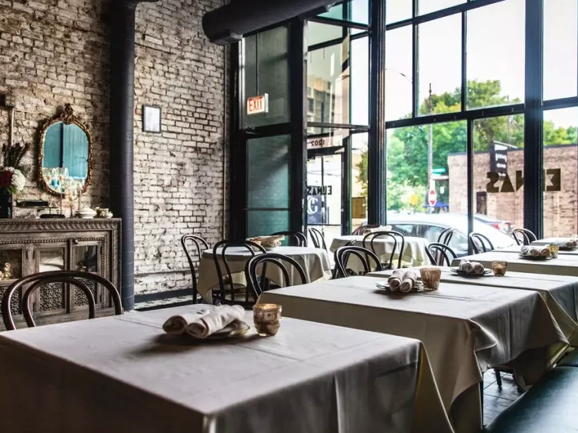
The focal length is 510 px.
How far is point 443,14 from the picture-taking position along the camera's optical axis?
286 inches

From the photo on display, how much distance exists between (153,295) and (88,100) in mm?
2661

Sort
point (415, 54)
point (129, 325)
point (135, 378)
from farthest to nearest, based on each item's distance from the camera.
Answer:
point (415, 54) → point (129, 325) → point (135, 378)

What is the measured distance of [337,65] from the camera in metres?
7.94

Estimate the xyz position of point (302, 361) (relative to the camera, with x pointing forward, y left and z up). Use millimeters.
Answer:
(1216, -31, -344)

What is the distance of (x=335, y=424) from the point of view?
1160mm

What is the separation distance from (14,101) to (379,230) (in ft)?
15.2

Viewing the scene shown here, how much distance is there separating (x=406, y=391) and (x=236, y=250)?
12.9 feet

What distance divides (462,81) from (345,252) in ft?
14.8

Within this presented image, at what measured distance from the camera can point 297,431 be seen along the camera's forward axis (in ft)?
3.54

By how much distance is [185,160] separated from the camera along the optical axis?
729 centimetres

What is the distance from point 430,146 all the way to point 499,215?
1.36 m

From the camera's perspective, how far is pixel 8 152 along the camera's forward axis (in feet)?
17.6

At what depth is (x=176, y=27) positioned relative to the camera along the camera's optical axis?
7170mm

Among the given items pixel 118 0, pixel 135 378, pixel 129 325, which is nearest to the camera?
pixel 135 378

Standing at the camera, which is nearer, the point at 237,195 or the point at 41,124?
the point at 41,124

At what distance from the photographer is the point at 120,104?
6.15 meters

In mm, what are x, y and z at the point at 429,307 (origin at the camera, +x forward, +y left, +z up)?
(1986, -537, -349)

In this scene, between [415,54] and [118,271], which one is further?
[415,54]

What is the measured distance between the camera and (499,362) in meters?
1.95

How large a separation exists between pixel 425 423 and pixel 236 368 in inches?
24.7

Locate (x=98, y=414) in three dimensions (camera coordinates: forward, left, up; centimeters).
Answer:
(110, 42, -43)

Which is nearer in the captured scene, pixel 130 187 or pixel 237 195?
pixel 130 187
